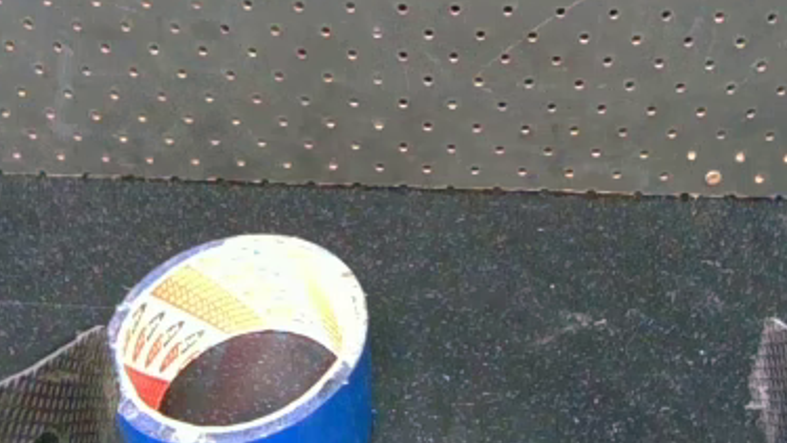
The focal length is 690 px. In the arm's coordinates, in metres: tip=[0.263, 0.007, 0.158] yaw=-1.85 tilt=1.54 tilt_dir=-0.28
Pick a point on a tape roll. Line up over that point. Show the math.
Tape roll: pixel (246, 368)
Spot straight below the gripper: below the image
Offset right in the image ≈ -0.077 m
Offset up in the image ≈ 0.117 m
Image right, in the arm's axes = (cos(yaw), sin(yaw)) = (cos(-1.85), sin(-1.85)) = (-0.276, -0.961)
Image up, in the arm's axes = (-sin(yaw), cos(yaw)) = (0.961, -0.276)
Move = offset right × image right + offset up × image up = -0.077 × (-0.276, -0.961) + 0.117 × (0.961, -0.276) = (0.134, 0.042) m
New position = tip + move = (0.263, 0.007) + (0.134, 0.042) = (0.397, 0.049) m
Length of the move = √(0.134² + 0.042²) = 0.140 m
Lined up to begin with (within 0.02 m)? 0.140 ≥ 0.02, so no
